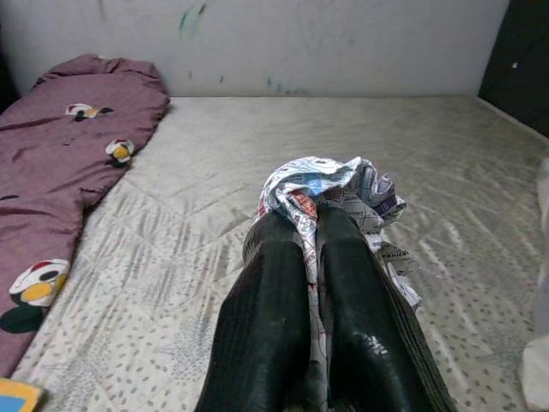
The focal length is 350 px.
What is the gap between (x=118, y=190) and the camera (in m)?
0.832

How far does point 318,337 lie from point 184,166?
897mm

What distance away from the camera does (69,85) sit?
1.188 metres

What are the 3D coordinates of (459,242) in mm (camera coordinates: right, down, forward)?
(366, 76, 689)

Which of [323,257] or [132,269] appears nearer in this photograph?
[323,257]

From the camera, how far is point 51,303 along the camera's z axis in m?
0.560

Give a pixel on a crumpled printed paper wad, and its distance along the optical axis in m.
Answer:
[330,191], 0.096 m

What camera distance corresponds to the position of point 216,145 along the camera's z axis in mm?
1024

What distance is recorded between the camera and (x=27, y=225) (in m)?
0.678

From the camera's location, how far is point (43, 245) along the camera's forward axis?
635mm

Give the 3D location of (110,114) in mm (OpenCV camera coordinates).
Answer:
(-526, -286, 1119)

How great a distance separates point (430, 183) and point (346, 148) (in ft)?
0.850

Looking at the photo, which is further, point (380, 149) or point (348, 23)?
point (348, 23)

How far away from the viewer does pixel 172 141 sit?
1049 millimetres

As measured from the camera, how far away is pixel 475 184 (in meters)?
0.869

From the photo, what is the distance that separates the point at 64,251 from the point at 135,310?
0.194 metres

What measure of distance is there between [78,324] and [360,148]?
0.809m

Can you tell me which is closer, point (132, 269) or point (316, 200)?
point (316, 200)
